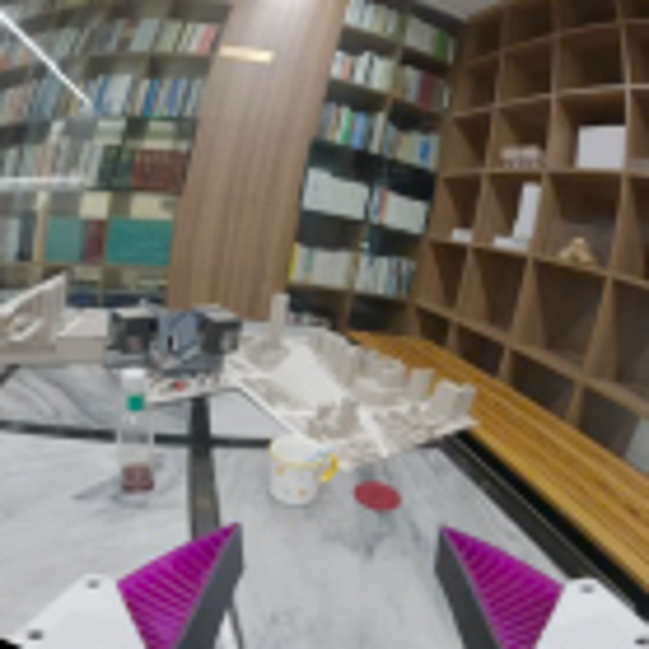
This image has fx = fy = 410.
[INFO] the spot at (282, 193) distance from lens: 2.539 meters
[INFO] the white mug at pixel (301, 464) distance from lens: 0.628 meters
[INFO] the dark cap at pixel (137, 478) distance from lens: 0.579 meters
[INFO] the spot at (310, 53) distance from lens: 2.323 meters
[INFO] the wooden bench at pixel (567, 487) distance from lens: 0.983 meters
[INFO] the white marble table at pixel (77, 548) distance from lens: 0.428 meters
